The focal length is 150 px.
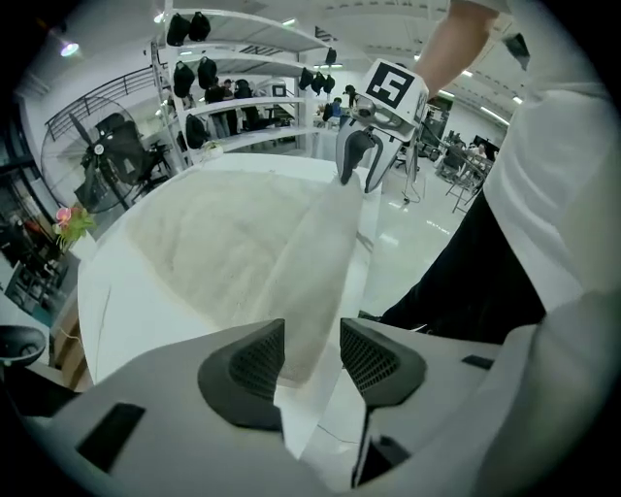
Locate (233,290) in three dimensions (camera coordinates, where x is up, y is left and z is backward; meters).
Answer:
(-0.047, 0.087, -0.147)

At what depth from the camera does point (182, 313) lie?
12.5 centimetres

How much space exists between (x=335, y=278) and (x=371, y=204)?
177mm

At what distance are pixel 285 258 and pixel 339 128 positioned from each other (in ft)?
6.25

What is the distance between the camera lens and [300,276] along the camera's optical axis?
160 millimetres

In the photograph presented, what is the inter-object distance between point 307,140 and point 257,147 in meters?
0.88

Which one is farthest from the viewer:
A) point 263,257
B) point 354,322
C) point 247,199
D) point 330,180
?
point 330,180

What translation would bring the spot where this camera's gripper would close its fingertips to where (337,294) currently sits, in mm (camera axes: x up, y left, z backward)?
(5, -18, -39)

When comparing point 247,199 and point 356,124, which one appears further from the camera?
point 247,199

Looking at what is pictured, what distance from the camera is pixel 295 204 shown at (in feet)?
0.83

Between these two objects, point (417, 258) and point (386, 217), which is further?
point (386, 217)

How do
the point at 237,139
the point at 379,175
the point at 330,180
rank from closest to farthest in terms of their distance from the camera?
the point at 379,175
the point at 330,180
the point at 237,139

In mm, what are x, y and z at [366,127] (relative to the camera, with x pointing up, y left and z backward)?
(193, -86, -187)

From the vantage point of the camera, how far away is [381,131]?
0.588 feet

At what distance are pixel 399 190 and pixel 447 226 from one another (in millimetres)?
893

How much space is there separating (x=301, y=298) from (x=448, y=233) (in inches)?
85.45

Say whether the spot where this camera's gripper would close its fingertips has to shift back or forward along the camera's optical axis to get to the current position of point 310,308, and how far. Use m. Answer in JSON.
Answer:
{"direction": "forward", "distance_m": 0.028}

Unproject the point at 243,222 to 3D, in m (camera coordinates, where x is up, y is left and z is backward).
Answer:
(0.041, 0.110, -0.220)

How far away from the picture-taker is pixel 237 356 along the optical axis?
0.05m

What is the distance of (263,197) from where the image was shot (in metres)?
0.27

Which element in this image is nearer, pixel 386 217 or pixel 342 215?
pixel 342 215

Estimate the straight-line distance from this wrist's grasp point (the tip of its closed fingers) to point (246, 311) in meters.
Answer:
0.08

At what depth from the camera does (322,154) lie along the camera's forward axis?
1.52 meters

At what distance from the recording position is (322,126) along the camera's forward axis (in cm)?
194.4

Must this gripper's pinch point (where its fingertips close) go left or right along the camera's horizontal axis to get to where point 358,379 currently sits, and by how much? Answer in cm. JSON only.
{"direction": "right", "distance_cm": 2.1}

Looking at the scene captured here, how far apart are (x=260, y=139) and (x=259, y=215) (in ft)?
5.09

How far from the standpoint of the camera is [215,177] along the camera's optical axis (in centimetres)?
35.5
